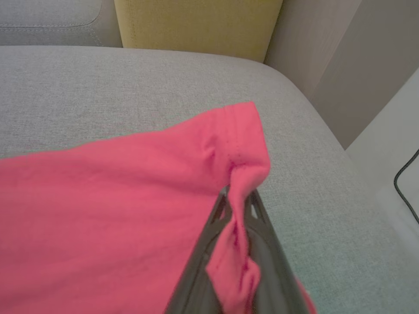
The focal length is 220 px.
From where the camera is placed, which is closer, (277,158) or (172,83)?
(277,158)

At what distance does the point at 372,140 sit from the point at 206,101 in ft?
1.697

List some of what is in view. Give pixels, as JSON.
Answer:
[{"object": "garment", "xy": [109, 196]}, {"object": "black cable", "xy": [414, 213]}]

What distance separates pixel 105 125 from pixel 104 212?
0.340ft

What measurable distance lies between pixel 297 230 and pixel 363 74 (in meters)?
0.385

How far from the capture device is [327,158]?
243 mm

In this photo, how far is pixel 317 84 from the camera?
1.276 ft

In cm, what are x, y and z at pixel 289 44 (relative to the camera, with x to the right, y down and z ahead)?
(16.7, -23.5, 44.5)

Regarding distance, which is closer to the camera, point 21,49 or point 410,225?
point 21,49

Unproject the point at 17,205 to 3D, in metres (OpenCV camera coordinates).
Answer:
(-0.115, 0.029, 0.137)

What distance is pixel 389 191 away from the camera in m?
0.498

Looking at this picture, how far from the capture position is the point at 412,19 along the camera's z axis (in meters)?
0.321

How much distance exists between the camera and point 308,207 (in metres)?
0.190

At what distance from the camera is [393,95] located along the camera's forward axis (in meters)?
0.467

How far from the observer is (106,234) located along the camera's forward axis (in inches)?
5.15

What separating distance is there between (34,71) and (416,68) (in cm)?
66.3

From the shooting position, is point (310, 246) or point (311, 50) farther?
point (311, 50)

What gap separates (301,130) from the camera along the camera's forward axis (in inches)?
10.56
